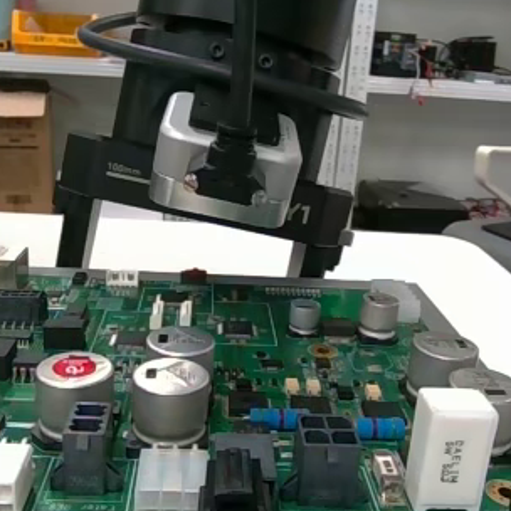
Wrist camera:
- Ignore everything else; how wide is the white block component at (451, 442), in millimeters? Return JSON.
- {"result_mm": 15}
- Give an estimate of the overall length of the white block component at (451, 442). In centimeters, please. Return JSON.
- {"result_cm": 2.4}
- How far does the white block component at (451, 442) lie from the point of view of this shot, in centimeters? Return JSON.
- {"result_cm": 13.2}
